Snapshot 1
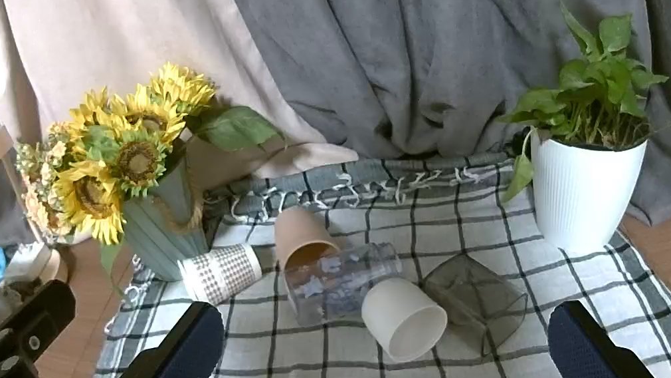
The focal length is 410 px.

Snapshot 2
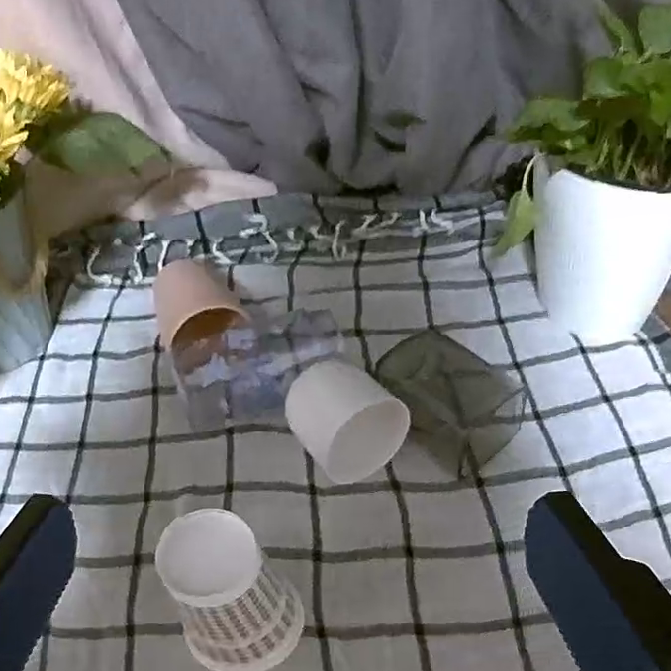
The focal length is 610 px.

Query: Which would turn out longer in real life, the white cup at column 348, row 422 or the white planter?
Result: the white planter
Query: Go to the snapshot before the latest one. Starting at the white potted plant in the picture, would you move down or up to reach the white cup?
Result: down
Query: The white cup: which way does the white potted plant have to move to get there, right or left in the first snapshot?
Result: left
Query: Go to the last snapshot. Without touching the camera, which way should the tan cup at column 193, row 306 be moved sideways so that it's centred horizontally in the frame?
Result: right
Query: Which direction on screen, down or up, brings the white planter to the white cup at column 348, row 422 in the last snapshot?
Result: down
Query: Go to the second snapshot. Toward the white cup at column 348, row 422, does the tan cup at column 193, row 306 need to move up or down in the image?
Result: down
